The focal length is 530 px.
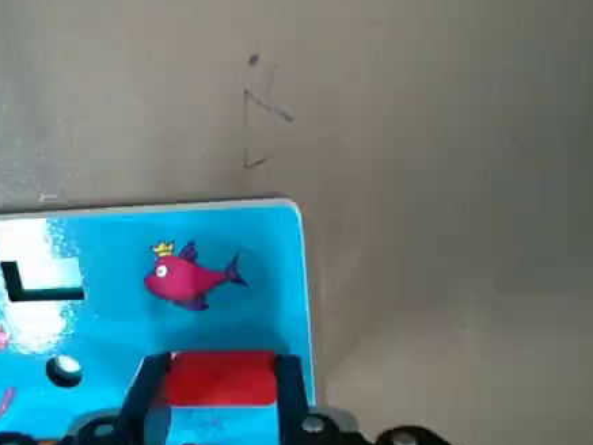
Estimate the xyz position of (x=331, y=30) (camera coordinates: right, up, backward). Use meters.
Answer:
(0.009, 0.050, -0.136)

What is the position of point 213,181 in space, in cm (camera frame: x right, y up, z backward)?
(-2.4, 1.2, -15.0)

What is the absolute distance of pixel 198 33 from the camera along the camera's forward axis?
0.136m

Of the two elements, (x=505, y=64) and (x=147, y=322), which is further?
(x=147, y=322)

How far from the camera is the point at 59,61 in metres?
0.139

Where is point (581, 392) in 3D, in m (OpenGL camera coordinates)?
(0.088, -0.052, -0.172)

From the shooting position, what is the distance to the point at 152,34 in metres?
0.136

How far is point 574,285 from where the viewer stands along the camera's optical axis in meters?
0.160

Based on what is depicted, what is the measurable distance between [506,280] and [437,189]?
35 millimetres

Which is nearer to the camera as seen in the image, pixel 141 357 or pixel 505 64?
pixel 505 64

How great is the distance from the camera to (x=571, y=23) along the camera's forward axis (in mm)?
135

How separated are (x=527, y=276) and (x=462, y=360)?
3.3 cm

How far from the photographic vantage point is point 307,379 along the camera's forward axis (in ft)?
0.554

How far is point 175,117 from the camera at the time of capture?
0.144m

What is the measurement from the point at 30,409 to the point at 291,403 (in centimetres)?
10.6

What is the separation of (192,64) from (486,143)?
0.272 ft

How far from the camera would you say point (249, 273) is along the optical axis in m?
0.157

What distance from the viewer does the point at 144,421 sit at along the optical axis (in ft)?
0.379

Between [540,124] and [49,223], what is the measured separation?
0.142 m
